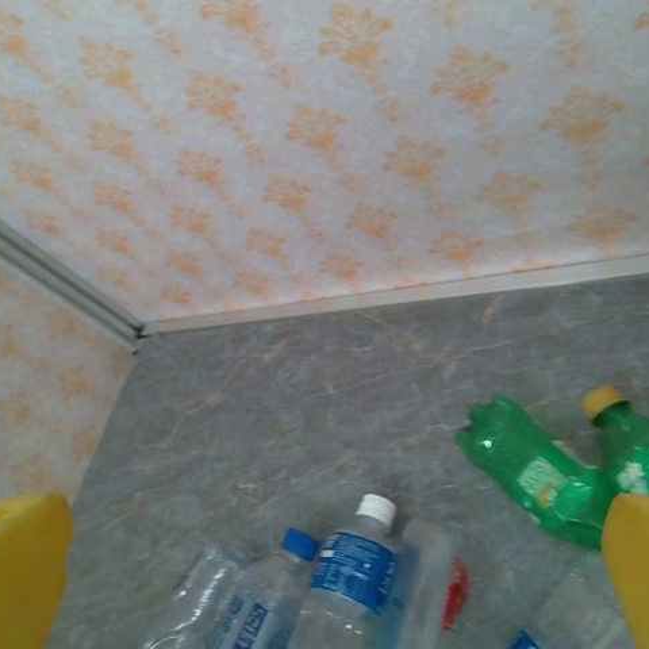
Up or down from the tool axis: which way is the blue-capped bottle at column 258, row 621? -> down
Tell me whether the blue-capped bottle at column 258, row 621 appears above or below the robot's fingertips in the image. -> below
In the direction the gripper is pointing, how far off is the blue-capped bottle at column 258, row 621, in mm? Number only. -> 209
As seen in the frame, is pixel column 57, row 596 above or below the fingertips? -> below
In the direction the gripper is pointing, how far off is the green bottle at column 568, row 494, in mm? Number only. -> 209
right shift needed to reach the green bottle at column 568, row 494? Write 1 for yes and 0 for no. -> 1
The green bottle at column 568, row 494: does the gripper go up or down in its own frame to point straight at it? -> down
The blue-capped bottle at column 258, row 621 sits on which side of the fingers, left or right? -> left
